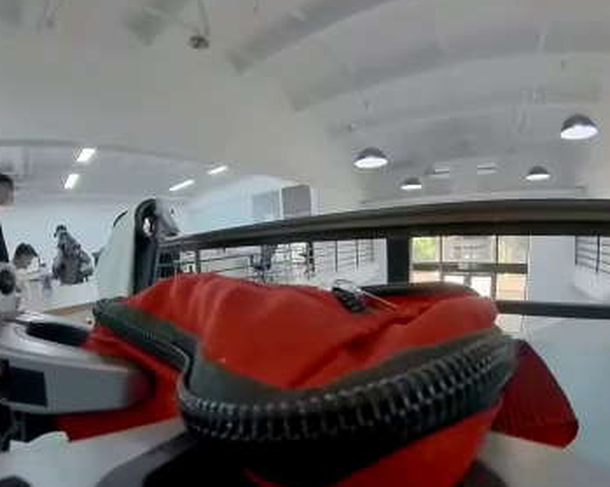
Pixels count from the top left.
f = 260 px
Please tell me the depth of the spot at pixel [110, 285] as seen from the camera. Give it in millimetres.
around 809 millimetres
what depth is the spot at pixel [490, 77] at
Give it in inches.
around 135.0 inches
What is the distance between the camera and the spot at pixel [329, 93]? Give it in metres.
around 4.496 metres
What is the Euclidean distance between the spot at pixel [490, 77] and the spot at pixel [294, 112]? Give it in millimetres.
around 3434 millimetres
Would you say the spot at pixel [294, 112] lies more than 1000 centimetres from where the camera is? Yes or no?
no
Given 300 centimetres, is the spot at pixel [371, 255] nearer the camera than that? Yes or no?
no
